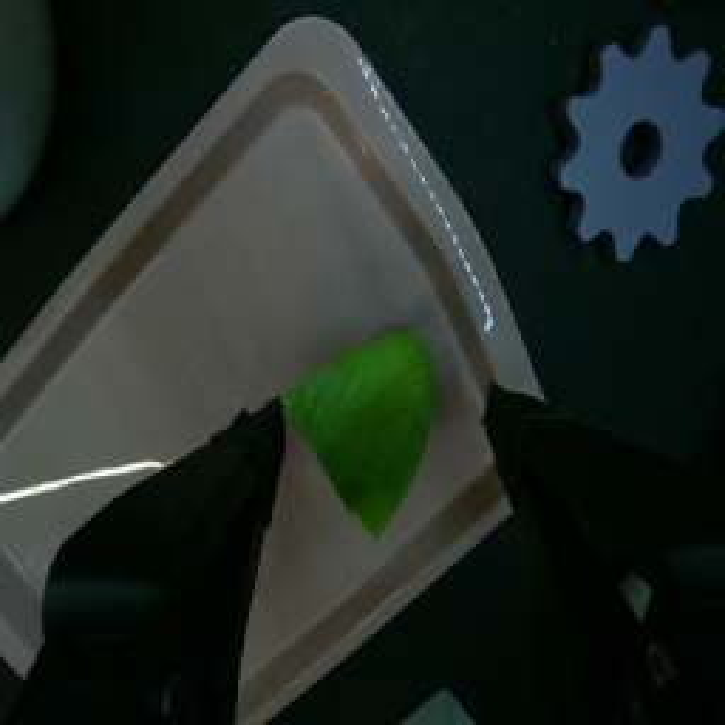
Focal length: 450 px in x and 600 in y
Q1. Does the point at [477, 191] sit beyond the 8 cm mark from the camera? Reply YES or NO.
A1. YES

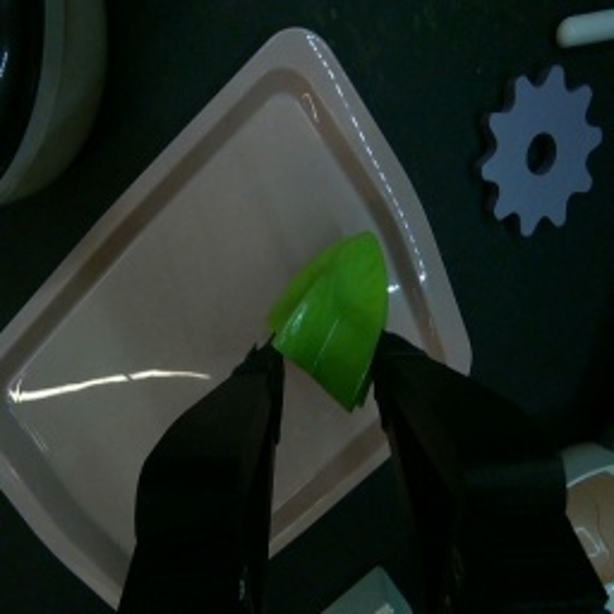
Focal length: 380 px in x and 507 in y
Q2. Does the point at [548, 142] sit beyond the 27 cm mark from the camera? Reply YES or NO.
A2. NO

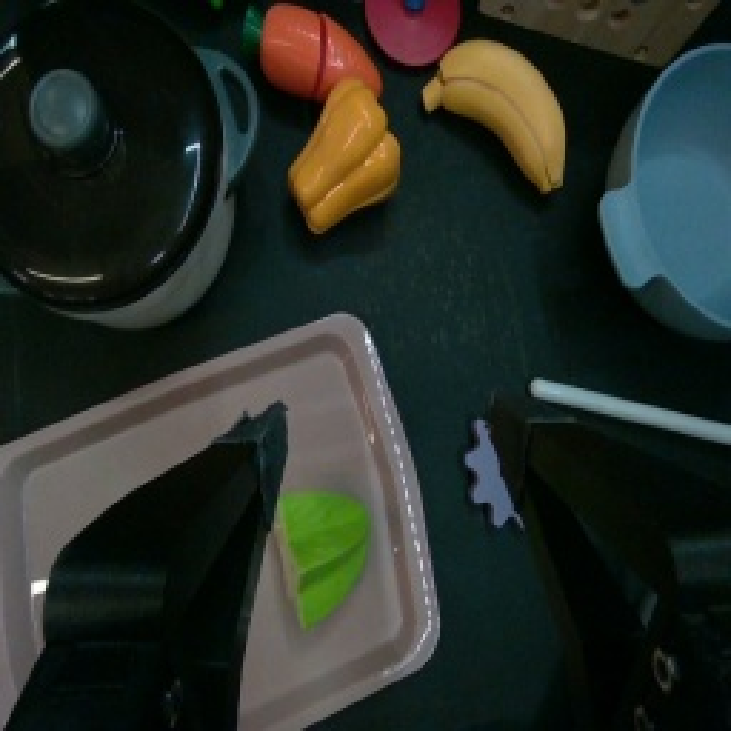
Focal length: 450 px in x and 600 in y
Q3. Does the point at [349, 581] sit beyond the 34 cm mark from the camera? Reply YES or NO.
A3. NO

